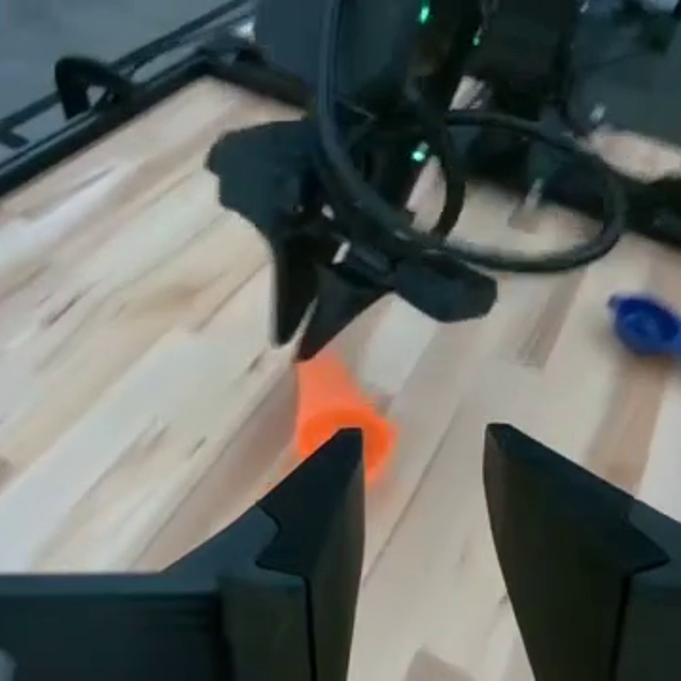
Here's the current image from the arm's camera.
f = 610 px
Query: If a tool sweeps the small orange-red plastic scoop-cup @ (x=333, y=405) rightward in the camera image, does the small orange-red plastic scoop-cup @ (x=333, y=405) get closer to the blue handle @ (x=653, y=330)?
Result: yes
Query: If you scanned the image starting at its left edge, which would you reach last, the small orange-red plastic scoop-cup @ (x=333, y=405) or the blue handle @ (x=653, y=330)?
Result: the blue handle
